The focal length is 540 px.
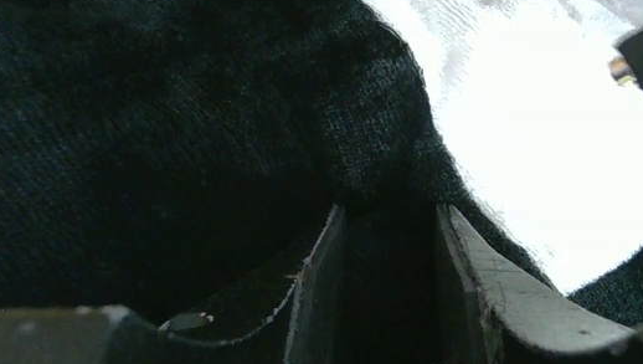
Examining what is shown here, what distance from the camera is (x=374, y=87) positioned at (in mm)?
119

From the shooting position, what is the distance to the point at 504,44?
0.140 m

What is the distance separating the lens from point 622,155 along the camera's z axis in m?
0.137

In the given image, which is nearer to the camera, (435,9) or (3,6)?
(3,6)

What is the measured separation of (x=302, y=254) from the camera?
0.105m

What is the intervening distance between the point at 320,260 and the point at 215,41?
5.1 centimetres

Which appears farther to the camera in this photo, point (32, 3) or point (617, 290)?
point (617, 290)

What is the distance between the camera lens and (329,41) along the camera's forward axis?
12.4 centimetres

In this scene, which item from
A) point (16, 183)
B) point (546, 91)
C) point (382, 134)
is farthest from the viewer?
point (546, 91)

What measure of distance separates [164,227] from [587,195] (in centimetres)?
10.0

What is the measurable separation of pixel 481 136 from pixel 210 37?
0.216 feet

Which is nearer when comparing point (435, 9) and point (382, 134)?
point (382, 134)

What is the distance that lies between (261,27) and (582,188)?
8.8cm

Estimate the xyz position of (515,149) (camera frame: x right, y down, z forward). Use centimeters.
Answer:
(4.8, -0.8, 12.8)

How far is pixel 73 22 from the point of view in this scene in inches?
4.24

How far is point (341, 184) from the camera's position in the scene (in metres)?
0.112

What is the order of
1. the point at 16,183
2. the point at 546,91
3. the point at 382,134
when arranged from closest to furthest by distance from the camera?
the point at 16,183 < the point at 382,134 < the point at 546,91

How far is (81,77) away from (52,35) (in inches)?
0.44

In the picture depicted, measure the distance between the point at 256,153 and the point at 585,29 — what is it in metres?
0.114

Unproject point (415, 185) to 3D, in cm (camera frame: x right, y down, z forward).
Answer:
(2.1, 0.1, 11.8)

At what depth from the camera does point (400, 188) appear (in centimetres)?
11.8

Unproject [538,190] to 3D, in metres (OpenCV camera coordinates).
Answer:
(0.053, 0.002, 0.126)

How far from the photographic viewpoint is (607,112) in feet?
0.461
